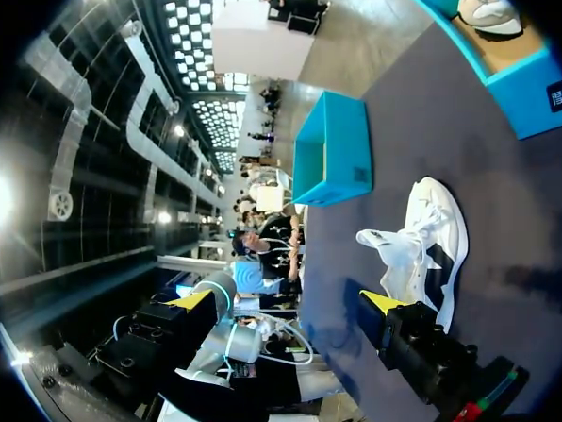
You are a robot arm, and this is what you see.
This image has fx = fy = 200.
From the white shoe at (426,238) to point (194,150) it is 835.7 cm.
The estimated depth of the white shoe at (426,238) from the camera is 22.6 cm.
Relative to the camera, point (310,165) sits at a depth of 86.2 cm.
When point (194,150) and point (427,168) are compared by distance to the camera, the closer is point (427,168).
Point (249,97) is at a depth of 616.7 cm.
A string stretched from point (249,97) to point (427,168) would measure 720.3 cm.
